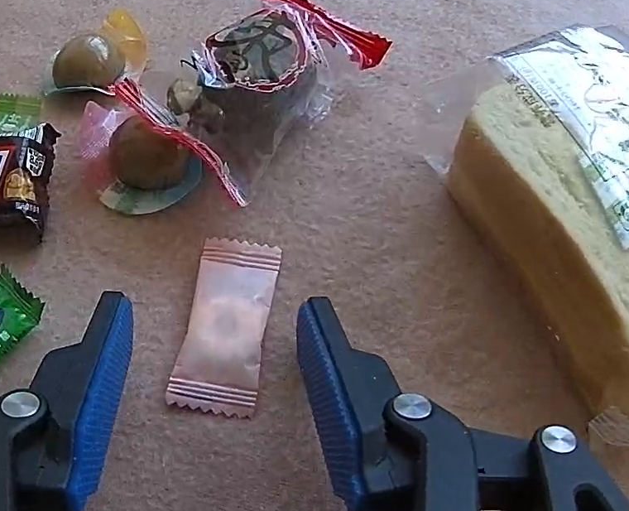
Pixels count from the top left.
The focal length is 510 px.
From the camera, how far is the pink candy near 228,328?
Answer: 0.132m from the camera.
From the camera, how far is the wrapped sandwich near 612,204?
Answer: 0.112m from the camera.
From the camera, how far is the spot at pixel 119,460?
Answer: 0.114m from the camera.
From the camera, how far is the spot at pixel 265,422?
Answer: 0.122m from the camera.
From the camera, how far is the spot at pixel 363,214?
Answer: 0.150m from the camera.
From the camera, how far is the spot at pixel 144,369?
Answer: 0.126m from the camera.
